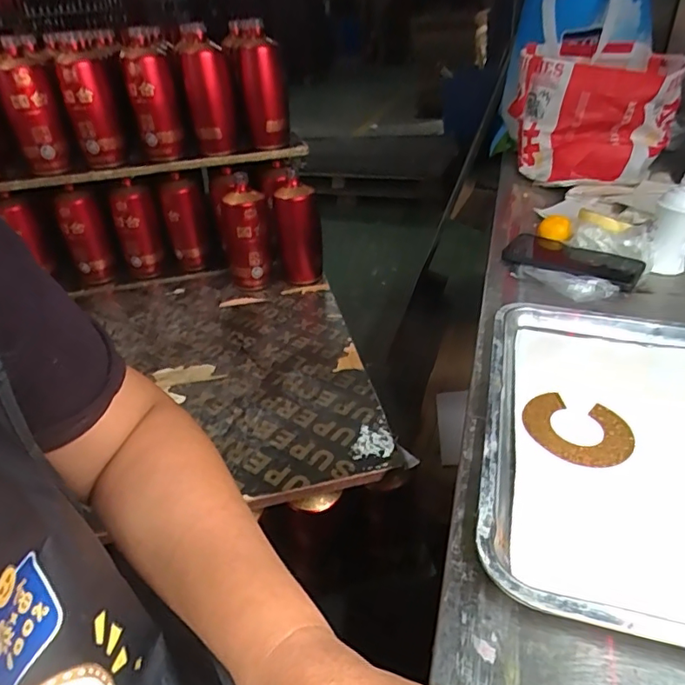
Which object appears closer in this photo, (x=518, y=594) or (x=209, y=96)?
(x=518, y=594)

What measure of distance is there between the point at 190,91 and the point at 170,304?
0.381 m

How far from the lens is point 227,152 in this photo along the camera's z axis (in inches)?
38.95

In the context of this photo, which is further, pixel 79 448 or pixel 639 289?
pixel 639 289

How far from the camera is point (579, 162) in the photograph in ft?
3.322

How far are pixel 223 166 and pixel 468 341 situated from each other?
2.604 feet

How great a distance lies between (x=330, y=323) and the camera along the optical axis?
34.24 inches

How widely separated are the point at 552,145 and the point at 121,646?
1028 millimetres

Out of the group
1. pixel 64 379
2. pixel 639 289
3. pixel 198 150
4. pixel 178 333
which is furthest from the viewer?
pixel 198 150

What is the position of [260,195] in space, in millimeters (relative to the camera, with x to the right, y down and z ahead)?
(-154, -276, 973)

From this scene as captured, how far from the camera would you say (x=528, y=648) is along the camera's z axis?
0.289m

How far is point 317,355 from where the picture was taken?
0.793 meters

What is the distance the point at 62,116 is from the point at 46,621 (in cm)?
96.0

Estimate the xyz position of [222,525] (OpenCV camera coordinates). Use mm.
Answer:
(-62, 95, 269)

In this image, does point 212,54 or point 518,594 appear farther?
point 212,54

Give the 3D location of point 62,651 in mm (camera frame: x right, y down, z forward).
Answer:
(-106, 117, 197)

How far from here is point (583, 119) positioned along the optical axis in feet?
2.829

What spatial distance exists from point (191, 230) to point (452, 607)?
93.3 centimetres

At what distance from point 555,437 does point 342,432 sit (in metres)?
0.277

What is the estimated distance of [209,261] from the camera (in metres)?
1.105

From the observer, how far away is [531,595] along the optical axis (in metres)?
0.289

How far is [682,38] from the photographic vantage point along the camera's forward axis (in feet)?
4.174

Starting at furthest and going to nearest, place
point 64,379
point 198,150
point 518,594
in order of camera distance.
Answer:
point 198,150
point 518,594
point 64,379
